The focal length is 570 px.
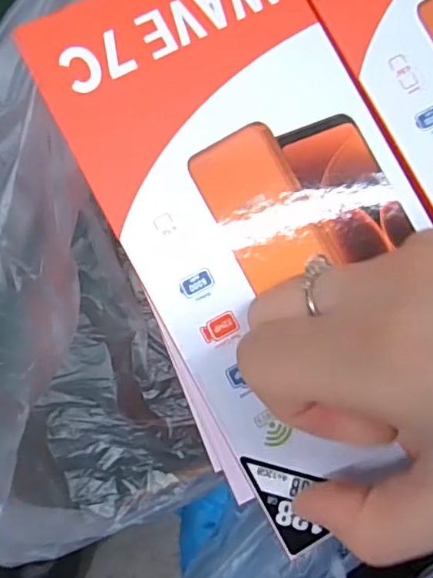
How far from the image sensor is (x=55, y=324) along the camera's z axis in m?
0.276

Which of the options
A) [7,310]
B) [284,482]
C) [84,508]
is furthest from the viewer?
[84,508]

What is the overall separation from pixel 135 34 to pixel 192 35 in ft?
0.059

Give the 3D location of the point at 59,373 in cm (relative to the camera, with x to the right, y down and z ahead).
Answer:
(-8.9, 4.8, 32.6)

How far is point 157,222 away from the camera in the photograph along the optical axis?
173 millimetres

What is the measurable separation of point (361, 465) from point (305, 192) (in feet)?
0.277

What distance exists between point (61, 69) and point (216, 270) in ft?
0.257

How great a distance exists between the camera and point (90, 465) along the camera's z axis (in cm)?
32.9

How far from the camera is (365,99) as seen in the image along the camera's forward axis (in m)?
0.182

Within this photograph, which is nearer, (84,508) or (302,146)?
(302,146)

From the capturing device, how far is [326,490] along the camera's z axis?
0.157 meters

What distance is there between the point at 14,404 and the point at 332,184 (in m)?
0.173

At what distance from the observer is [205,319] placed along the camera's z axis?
0.173m

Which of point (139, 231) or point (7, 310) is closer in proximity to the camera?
point (139, 231)

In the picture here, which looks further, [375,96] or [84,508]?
[84,508]

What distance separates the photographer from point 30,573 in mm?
635

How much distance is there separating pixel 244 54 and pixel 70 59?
0.179 ft

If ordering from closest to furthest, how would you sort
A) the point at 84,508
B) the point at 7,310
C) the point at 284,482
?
the point at 284,482, the point at 7,310, the point at 84,508

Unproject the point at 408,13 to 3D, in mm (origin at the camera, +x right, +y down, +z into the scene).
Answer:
(63, -91, 183)

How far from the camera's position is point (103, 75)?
175 mm

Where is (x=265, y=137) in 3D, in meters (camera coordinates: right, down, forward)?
(0.015, -0.048, 0.177)

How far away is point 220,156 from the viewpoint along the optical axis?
0.176 metres

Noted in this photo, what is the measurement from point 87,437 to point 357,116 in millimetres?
237
